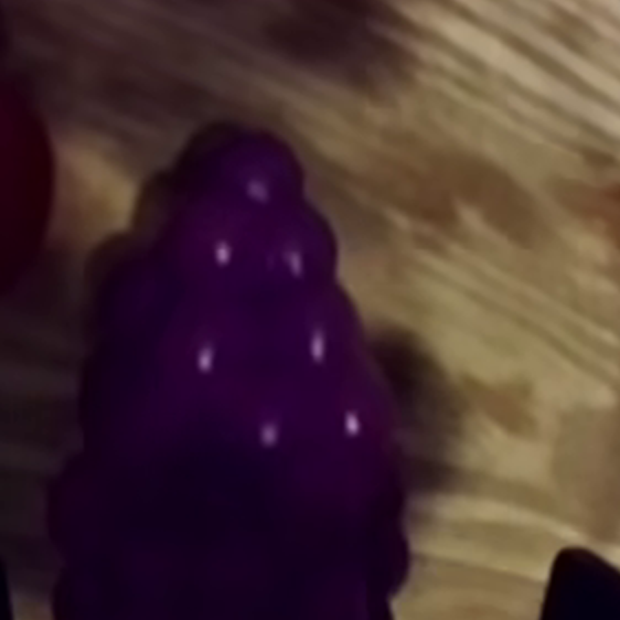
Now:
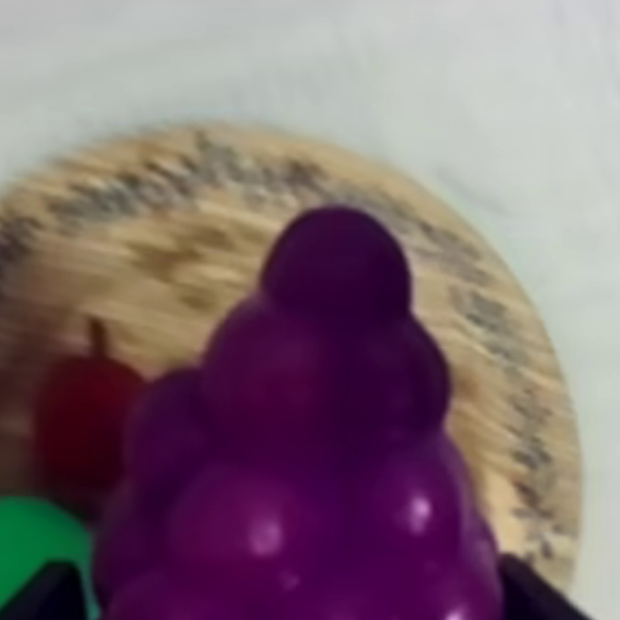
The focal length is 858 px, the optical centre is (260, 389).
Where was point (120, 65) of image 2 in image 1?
out of view
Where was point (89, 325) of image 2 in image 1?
out of view
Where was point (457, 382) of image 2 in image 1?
out of view
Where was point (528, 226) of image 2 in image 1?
out of view
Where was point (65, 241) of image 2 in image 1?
out of view
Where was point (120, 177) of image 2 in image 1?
out of view
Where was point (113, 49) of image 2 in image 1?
out of view
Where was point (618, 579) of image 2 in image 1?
out of view
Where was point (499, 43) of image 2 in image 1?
out of view
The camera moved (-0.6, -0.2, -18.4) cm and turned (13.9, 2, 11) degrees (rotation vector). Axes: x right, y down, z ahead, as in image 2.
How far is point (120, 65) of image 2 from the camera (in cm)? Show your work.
Match in image 1: out of view, so can't triangulate
Depth: about 35.1 cm
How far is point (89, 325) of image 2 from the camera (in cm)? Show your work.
Match in image 1: out of view, so can't triangulate
Depth: about 35.0 cm
